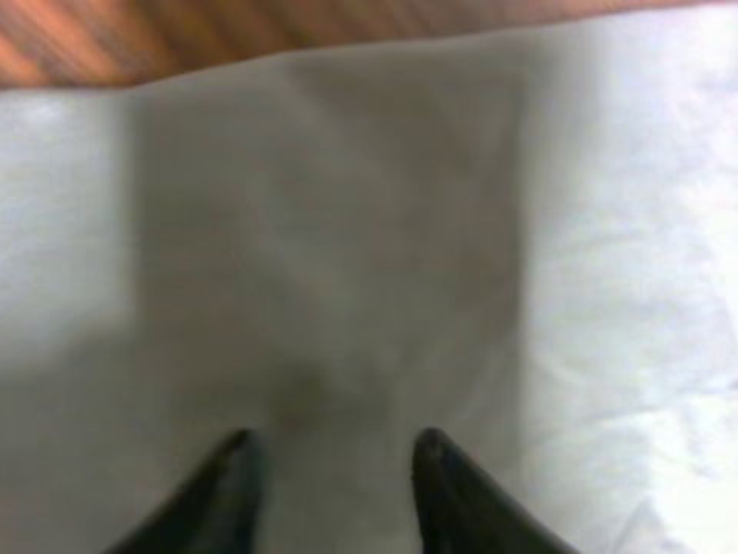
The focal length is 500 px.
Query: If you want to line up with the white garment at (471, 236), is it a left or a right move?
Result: right
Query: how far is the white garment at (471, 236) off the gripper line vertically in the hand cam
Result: 0.03 m up
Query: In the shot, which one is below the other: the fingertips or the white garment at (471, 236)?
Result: the fingertips
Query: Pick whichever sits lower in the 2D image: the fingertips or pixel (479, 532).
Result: pixel (479, 532)
